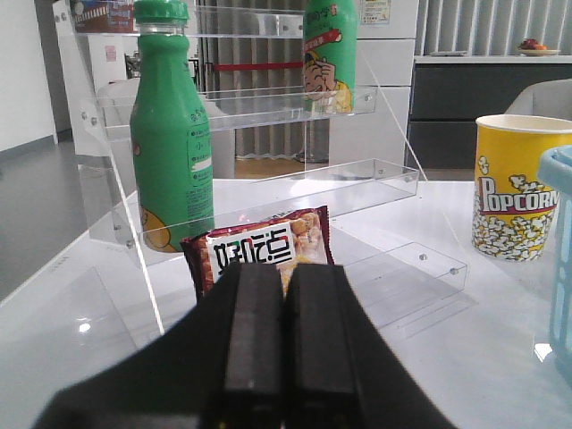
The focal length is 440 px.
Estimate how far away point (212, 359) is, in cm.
7.5
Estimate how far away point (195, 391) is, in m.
0.065
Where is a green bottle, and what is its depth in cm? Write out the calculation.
Pixel: (170, 121)
Edges: (130, 128), (207, 120)
Span in the image = √((207 − 130)² + (128 − 120)²) = 77 px
Real span ≈ 6.2 cm
Distance from the camera = focal length × real span / span in the image = 440 × 6.2 / 77 = 35.4 cm
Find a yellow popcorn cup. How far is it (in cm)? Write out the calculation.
Pixel: (515, 206)
Edges: (518, 260), (524, 115)
Span in the image = √((524 − 518)² + (260 − 115)²) = 145 px
Real span ≈ 19.4 cm
Distance from the camera = focal length × real span / span in the image = 440 × 19.4 / 145 = 58.9 cm
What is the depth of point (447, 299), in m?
0.494
